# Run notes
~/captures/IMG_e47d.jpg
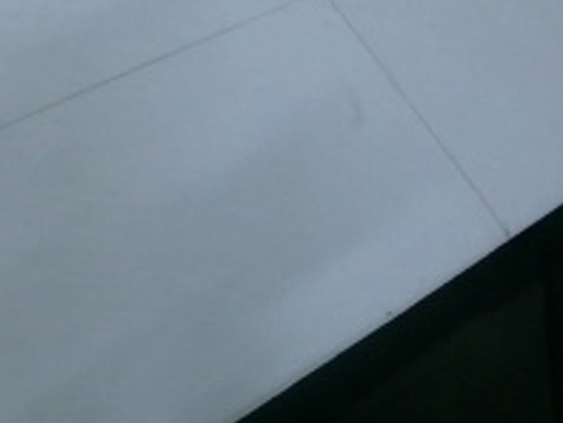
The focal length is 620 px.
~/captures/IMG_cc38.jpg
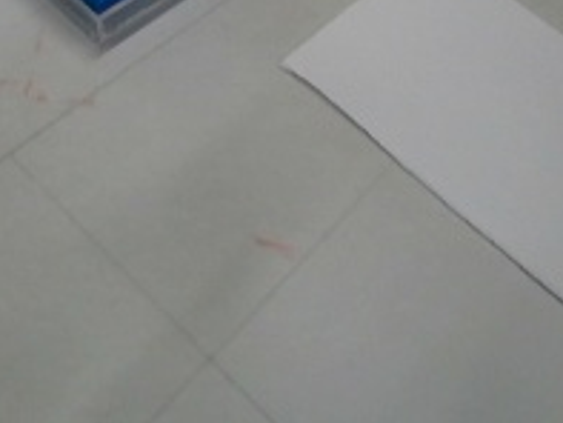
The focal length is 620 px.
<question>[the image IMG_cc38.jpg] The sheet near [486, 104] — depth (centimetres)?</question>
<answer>Approx. 24.7 centimetres.</answer>
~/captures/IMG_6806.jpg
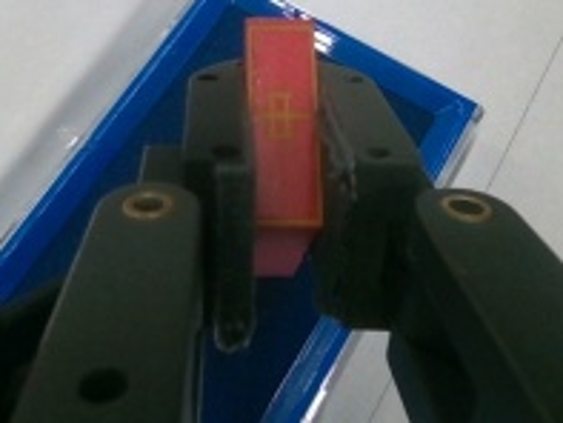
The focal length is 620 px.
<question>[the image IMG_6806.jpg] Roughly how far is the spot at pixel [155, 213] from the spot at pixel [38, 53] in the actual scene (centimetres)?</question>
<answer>Approx. 13.1 centimetres.</answer>
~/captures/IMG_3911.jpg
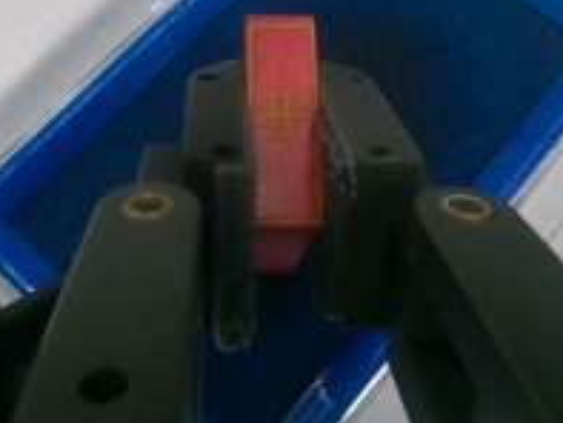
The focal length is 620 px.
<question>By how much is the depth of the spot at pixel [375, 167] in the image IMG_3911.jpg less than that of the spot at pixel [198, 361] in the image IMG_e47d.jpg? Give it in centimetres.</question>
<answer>8.6 centimetres.</answer>
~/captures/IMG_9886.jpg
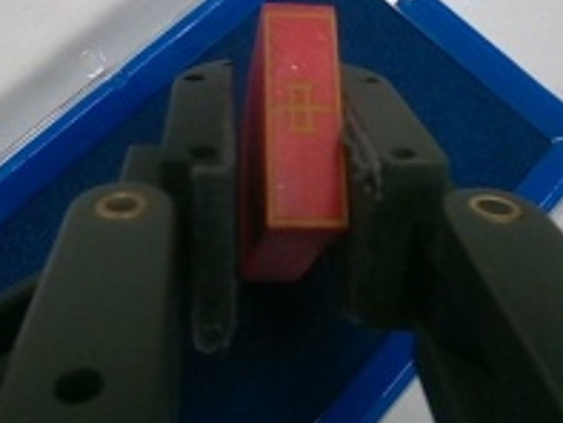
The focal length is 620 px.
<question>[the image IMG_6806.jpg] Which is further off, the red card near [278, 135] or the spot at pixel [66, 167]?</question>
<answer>The spot at pixel [66, 167].</answer>
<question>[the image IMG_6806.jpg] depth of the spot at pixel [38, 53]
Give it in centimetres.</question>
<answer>Approx. 18.3 centimetres.</answer>
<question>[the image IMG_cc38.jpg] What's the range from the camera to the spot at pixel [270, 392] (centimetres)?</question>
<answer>Approx. 18.4 centimetres.</answer>
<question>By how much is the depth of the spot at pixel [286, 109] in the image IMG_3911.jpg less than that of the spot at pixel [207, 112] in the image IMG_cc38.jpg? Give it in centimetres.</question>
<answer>11.5 centimetres.</answer>
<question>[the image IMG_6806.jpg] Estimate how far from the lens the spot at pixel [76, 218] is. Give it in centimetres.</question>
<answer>Approx. 15.4 centimetres.</answer>
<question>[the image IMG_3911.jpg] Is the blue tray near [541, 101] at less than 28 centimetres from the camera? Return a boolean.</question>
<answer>True</answer>
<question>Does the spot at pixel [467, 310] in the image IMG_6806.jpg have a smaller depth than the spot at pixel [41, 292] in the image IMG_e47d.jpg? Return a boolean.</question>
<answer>True</answer>
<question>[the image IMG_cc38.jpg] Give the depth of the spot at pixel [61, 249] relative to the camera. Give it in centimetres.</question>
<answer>Approx. 18.7 centimetres.</answer>
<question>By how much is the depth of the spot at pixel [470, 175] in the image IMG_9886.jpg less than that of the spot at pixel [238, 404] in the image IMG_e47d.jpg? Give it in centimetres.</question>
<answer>3.8 centimetres.</answer>
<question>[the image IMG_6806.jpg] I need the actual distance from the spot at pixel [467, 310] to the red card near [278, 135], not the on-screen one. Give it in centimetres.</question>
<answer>Approx. 4.7 centimetres.</answer>
